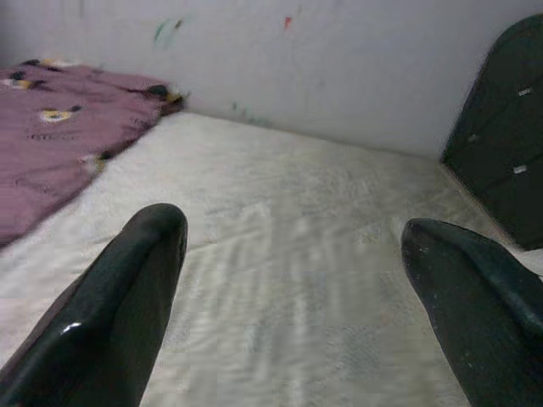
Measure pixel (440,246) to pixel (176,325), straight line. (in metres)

Around 0.513 m.

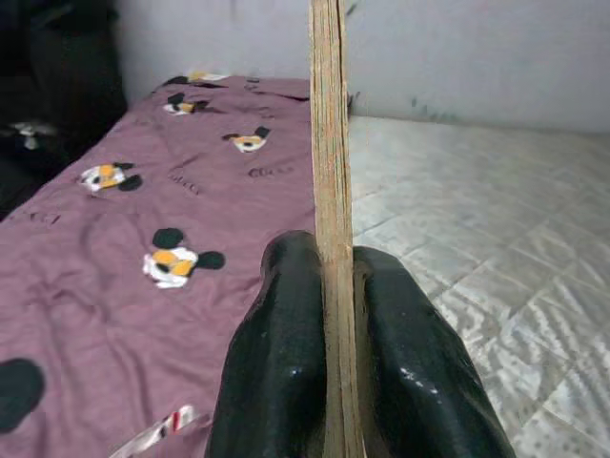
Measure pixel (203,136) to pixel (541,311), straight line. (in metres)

Around 0.830 m.

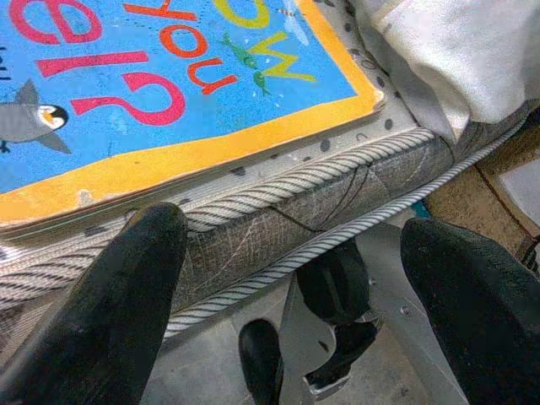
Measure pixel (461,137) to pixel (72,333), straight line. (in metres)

Around 0.234 m.

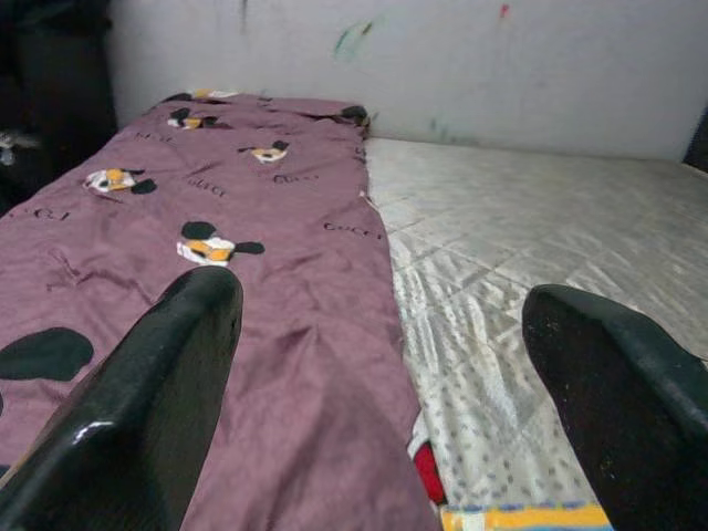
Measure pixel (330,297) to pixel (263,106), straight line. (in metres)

Around 0.880 m.

